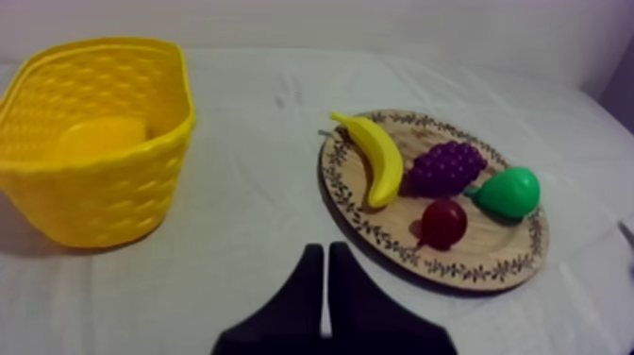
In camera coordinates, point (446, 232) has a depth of 35.5 centimetres.
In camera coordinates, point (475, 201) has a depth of 45.1 centimetres.
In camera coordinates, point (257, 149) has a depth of 44.2 centimetres.
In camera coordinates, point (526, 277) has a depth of 35.3 centimetres.
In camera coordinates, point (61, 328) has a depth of 22.6 centimetres.
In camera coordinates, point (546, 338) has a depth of 30.8 centimetres.
